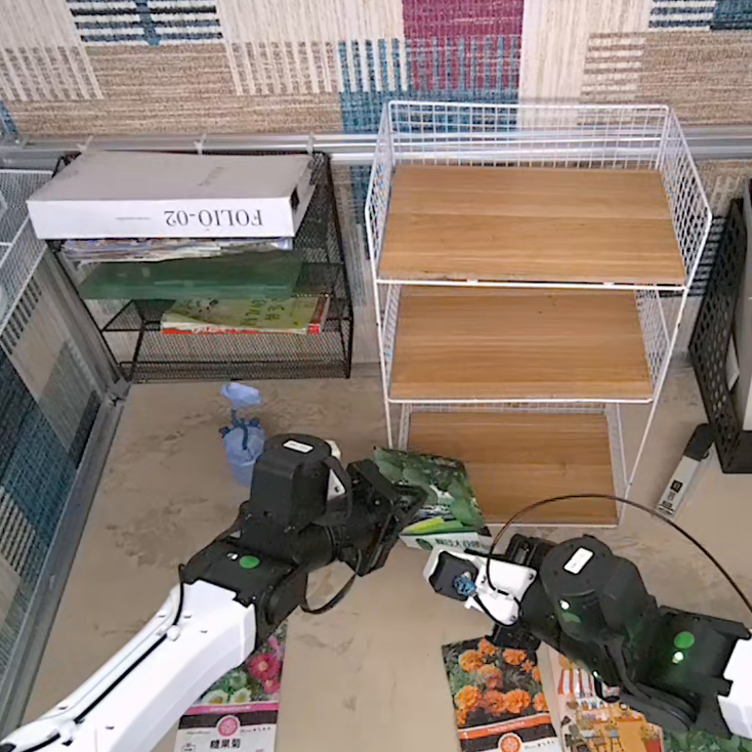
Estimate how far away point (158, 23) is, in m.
0.851
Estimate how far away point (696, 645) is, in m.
0.582
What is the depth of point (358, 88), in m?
0.917
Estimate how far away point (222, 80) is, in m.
0.904
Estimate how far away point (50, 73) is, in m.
0.892
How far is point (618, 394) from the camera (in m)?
0.854
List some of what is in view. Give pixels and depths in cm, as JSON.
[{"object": "magazine stack under box", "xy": [79, 253], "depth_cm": 79.7}, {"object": "green plastic case", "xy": [278, 278], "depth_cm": 101.5}, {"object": "white folio box", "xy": [74, 189], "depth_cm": 85.2}, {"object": "black mesh document tray", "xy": [148, 354], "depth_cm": 122.2}, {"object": "green and red book", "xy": [305, 317], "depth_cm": 102.9}]
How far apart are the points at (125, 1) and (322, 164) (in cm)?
25.9
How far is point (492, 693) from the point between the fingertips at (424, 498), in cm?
25.3
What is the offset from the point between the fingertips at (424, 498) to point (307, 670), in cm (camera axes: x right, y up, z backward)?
-14.3, -21.3, -10.3
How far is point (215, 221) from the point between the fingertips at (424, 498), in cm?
36.0
